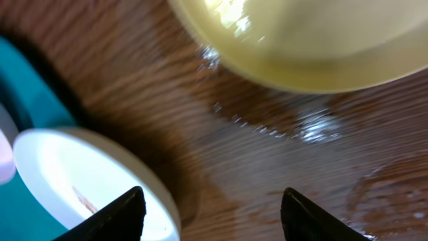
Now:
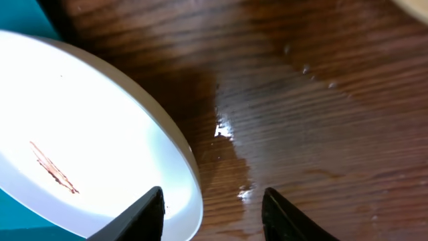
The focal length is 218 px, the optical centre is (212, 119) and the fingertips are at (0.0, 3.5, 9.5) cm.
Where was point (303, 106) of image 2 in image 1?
[245, 144]
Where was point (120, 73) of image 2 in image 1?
[115, 144]
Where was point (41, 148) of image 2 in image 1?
[79, 190]
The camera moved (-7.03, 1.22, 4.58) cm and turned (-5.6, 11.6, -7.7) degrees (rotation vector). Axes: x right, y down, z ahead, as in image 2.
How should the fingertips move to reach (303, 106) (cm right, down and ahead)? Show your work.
Match in image 1: (245, 144)
Lens distortion: small
Corrected for the turn = (245, 144) rotated by (5.6, -11.6, 7.7) degrees = (198, 124)
Shift in x = 198 - 303 = -105 px
Pixels from centre = 198 - 212 = -14 px
Depth = (focal length · move right - pixels from centre · move ahead) / shift = (218 · (-7.03) - (-14) · 4.58) / (-105) = (-1532.54 - (-64.12)) / (-105) = -1468.42 / (-105) = 14.0 cm
Right of the camera = (x - centre x) · depth / focal length = (303 - 212) · 14.0 / 218 = 5.8 cm
Down from the camera = (y - centre y) · depth / focal length = (106 - 119) · 14.0 / 218 = -0.8 cm
From the fingertips = (right, down, depth) - fingertips = (5.8, -0.8, 14.0) - (0.0, 3.5, 9.5) = (5.8, -4.3, 4.5) cm
Would closing now pinch that exact spot? no
